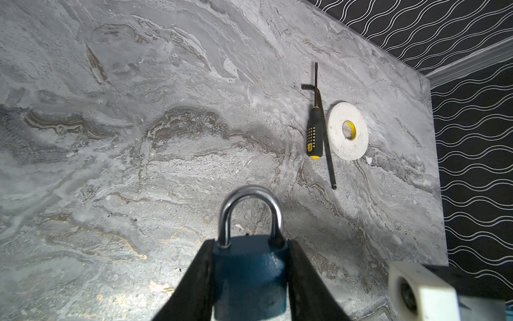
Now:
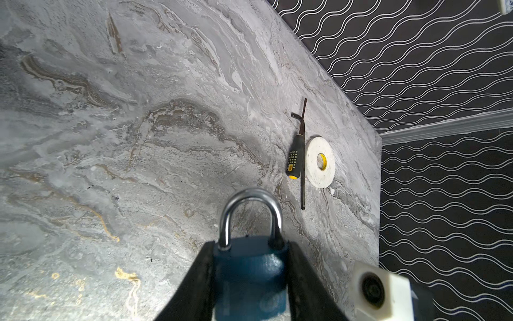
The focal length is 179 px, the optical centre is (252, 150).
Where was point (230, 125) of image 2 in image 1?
[232, 120]
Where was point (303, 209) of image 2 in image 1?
[334, 188]
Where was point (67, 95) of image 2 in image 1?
[69, 136]
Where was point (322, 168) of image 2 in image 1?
[351, 138]
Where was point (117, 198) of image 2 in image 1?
[135, 220]
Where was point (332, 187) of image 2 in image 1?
[368, 155]
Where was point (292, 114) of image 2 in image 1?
[302, 86]
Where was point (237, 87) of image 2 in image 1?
[231, 76]
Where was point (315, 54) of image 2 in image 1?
[321, 6]
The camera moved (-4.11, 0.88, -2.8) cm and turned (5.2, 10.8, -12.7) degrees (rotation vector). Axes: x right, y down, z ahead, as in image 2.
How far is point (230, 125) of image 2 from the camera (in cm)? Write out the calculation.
In image 1: (232, 120)
Lens distortion: small
Corrected for the turn = (232, 120) rotated by (-5.2, -10.8, 12.7) degrees = (203, 128)
Shift in x = 203 - 230 = -27 px
Pixels from centre = 203 - 252 = -49 px
Depth = (focal length · move right - pixels from centre · move ahead) / shift = (179 · (-4.11) - (-49) · (-2.8)) / (-27) = (-735.69 - 137.2) / (-27) = -872.89 / (-27) = 32.3 cm
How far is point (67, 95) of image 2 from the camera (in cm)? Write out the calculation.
In image 1: (69, 136)
Lens distortion: small
Corrected for the turn = (69, 136) rotated by (-5.2, -10.8, 12.7) degrees = (-5, 97)
Shift in x = -5 - 67 = -72 px
Pixels from centre = -5 - 252 = -257 px
Depth = (focal length · move right - pixels from centre · move ahead) / shift = (179 · (-4.11) - (-257) · (-2.8)) / (-72) = (-735.69 - 719.6) / (-72) = -1455.29 / (-72) = 20.2 cm
